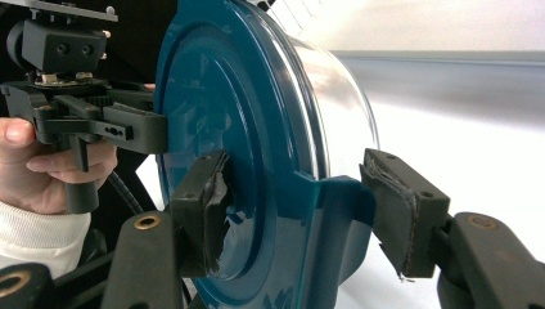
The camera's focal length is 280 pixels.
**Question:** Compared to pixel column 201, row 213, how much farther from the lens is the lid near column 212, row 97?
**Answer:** 5.7 cm.

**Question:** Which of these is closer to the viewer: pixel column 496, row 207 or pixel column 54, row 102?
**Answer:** Pixel column 496, row 207.

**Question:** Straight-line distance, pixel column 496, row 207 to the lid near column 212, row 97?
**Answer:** 17.8 cm.

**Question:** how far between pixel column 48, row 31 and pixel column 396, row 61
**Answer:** 29.4 cm.

